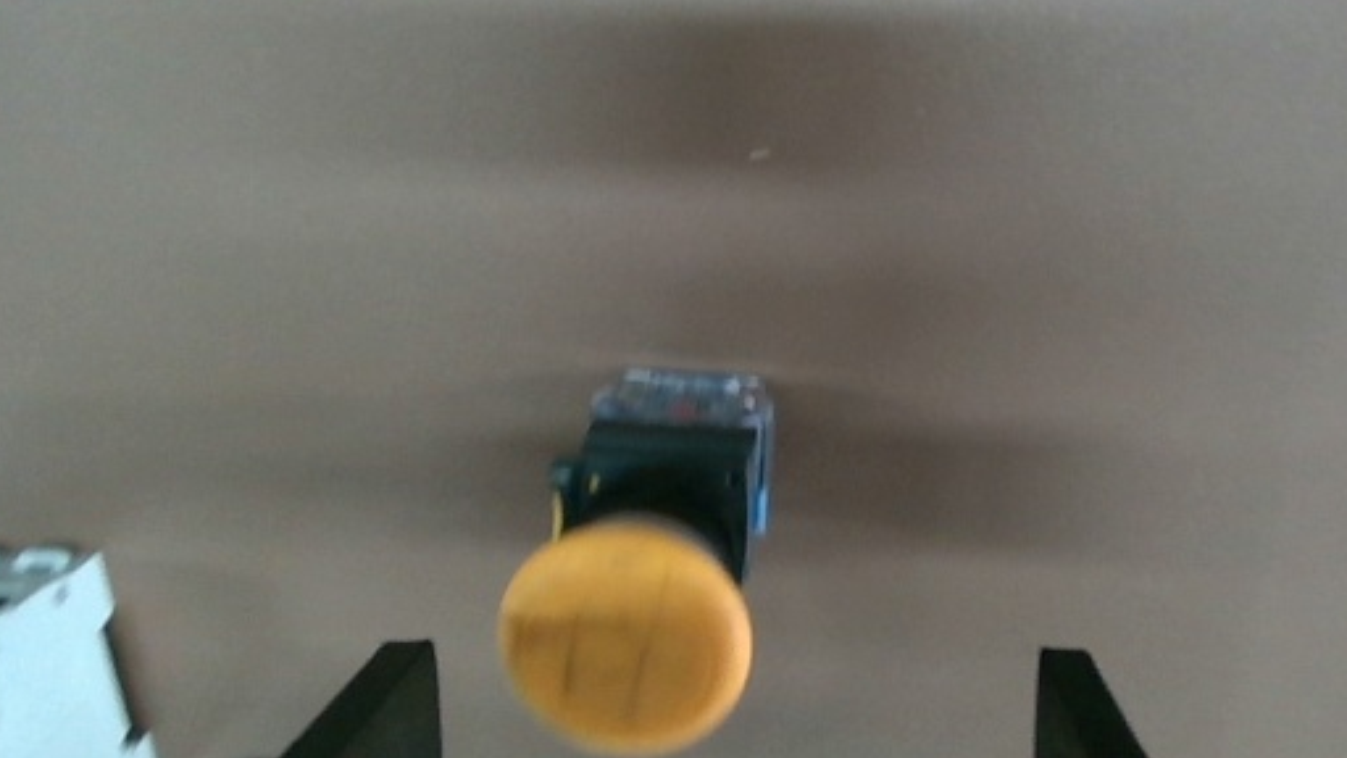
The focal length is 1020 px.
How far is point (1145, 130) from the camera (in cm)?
20.4
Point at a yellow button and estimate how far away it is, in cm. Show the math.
Pixel: (624, 622)
Edge pixels: (501, 638), (751, 638)
Size in the image = 751 - 501 = 250 px
Real size ~ 3.7 cm
Distance from the camera = focal length * real size / size in the image = 1020 * 3.7 / 250 = 15.1 cm
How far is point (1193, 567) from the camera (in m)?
0.234
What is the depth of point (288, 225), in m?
0.210
